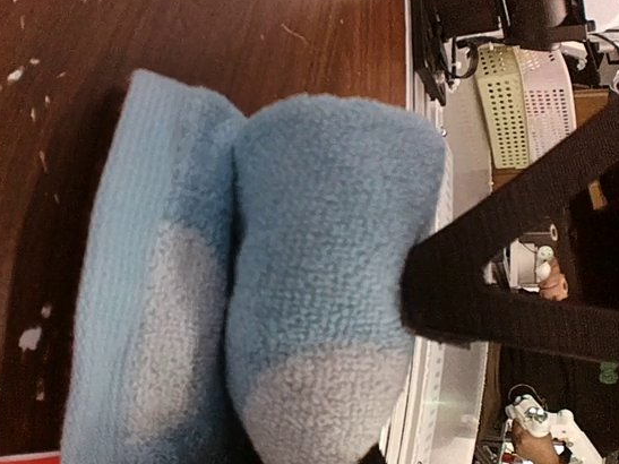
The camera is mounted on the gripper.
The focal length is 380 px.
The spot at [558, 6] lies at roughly 23.0 cm from the camera.
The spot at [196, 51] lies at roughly 9.2 cm from the camera.
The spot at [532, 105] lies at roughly 57.9 cm from the camera.
